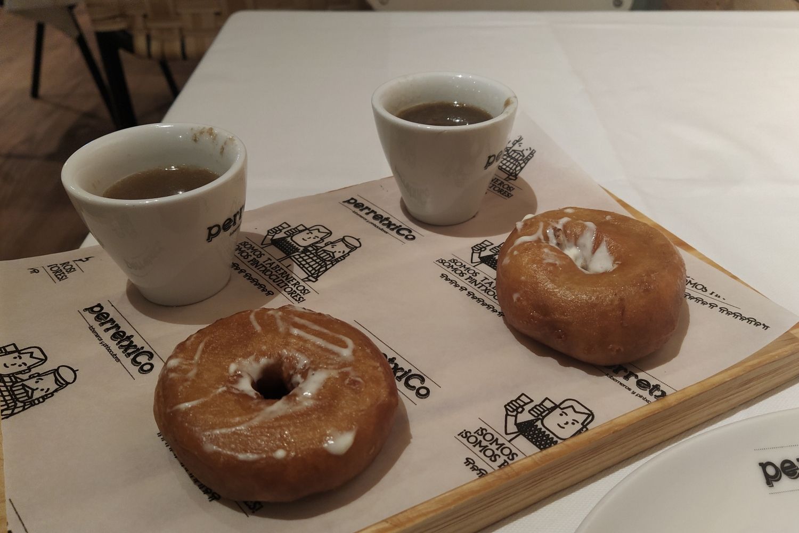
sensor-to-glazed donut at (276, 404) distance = 25.7 centimeters
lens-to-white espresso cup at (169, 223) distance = 29.9 centimeters
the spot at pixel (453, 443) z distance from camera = 26.7 centimeters
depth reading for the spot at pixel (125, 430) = 27.4 centimeters
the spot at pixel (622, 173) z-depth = 44.0 centimeters
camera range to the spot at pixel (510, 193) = 40.4 centimeters
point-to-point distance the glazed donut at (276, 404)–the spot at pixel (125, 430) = 6.2 centimeters
